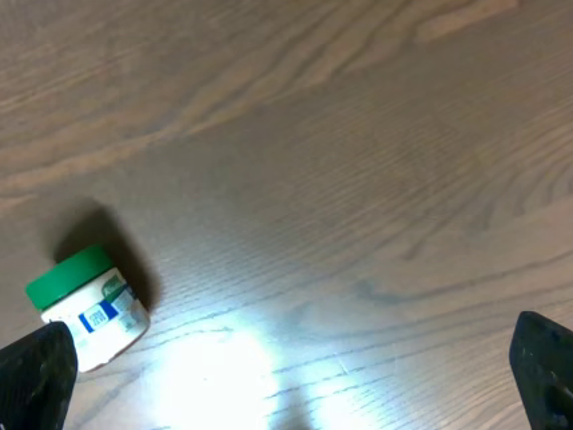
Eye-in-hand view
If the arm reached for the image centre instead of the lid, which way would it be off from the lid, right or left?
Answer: Right.
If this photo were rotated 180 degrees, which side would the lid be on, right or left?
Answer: Right.
